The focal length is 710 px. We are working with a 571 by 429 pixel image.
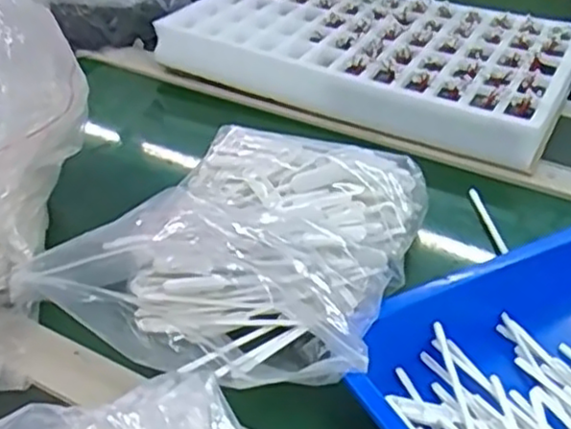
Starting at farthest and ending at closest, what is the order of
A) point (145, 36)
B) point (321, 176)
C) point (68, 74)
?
point (145, 36) > point (321, 176) > point (68, 74)

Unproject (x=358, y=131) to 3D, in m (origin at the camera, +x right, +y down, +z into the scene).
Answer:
(0.075, -0.086, 0.739)

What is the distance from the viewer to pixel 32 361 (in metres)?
0.47

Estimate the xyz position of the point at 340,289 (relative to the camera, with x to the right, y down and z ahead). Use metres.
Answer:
(0.037, 0.050, 0.482)

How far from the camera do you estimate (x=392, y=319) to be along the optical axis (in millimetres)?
472

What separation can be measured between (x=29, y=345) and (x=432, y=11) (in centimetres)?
60.5

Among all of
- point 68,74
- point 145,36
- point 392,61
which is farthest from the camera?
point 145,36

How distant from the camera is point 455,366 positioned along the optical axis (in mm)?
453

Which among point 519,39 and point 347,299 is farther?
point 519,39

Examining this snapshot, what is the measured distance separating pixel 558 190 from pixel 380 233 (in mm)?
234

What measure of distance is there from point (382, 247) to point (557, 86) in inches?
12.62

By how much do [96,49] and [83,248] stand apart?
484 millimetres

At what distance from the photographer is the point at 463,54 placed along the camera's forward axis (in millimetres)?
757

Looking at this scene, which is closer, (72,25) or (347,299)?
(347,299)

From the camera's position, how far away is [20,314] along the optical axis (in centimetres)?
49.7

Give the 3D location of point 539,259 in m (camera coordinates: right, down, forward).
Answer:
(0.182, 0.032, 0.514)

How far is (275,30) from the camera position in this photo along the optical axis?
2.619ft

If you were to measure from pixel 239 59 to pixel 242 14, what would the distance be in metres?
0.10

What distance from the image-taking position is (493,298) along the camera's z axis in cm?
50.6

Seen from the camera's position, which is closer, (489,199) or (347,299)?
(347,299)

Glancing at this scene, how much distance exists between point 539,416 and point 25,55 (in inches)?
14.39

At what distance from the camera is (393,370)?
47.0 centimetres

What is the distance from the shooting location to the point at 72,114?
463 millimetres
